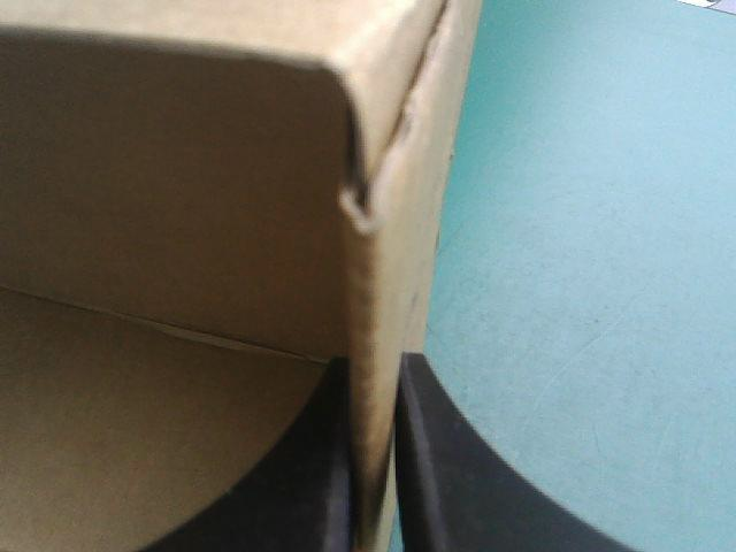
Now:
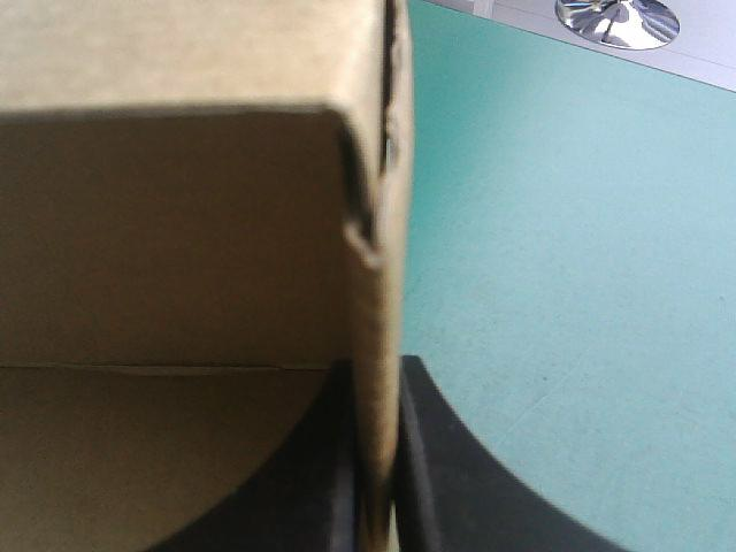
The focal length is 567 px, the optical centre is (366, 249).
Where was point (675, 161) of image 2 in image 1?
out of view
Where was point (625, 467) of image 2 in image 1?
[683, 409]
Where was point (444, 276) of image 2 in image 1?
[488, 222]
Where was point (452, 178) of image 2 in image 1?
[496, 125]
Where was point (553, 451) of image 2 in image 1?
[606, 392]
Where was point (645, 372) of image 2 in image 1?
[705, 314]
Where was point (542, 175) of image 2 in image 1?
[591, 119]
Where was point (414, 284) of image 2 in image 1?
[457, 230]
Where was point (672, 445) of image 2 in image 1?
[734, 387]
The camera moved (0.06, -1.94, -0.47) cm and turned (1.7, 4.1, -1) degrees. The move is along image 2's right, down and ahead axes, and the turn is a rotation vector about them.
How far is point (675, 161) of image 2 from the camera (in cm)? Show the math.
In image 1: out of view, so can't triangulate
Depth by eye: about 39.2 cm
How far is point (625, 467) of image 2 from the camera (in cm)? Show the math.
In image 1: (683, 409)
Lens distortion: small
With the camera's turn undone = (683, 409) rotated by (-1.7, -4.1, 1) degrees = (631, 426)
Parallax in y = 426 - 467 = -41 px
Pixels from centre = 426 - 249 = 177 px
Depth = (focal length * move down - pixels from centre * move ahead) / parallax = (567 * (-1.94) - 177 * (-0.47)) / (-41) = (-1099.98 - (-83.19)) / (-41) = -1016.79 / (-41) = 24.8 cm
